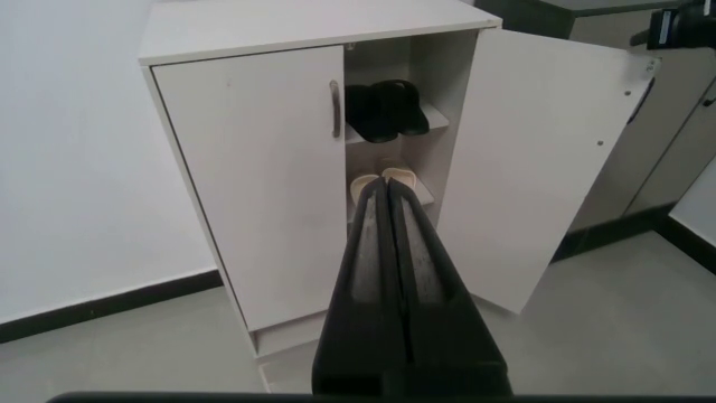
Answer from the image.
What's the camera's distance to the point at column 292, row 339 (centimeters)? Answer in a sentence.
Answer: The point at column 292, row 339 lies at roughly 101 cm from the camera.
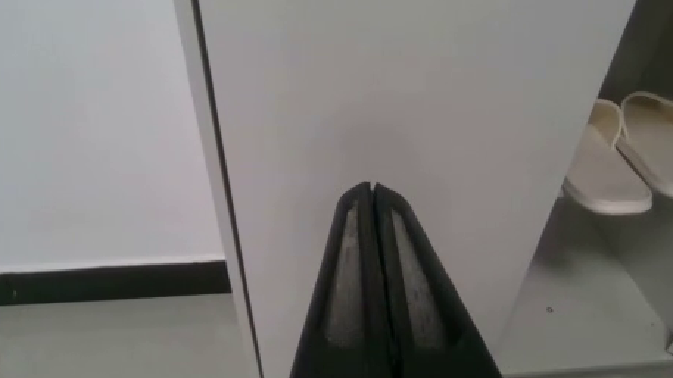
What's the camera's distance to the point at column 426, row 41 (centimeters)? Answer in a sentence.
Answer: The point at column 426, row 41 lies at roughly 28 cm from the camera.
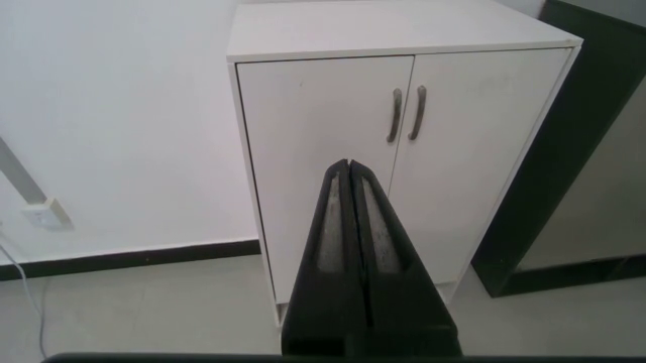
What's the camera's distance to the point at column 76, row 27 (centimeters)? Answer in a sentence.
Answer: The point at column 76, row 27 lies at roughly 64 cm from the camera.
